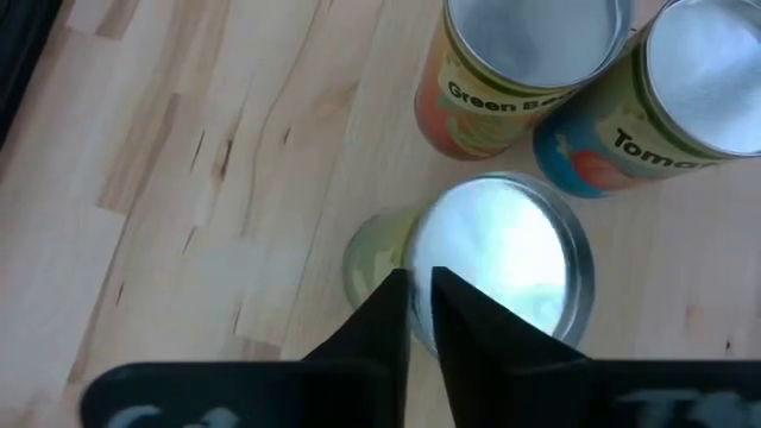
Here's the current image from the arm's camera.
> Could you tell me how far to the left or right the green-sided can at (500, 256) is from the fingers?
2.5 cm to the right
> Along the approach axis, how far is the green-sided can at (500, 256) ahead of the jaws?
1.0 cm
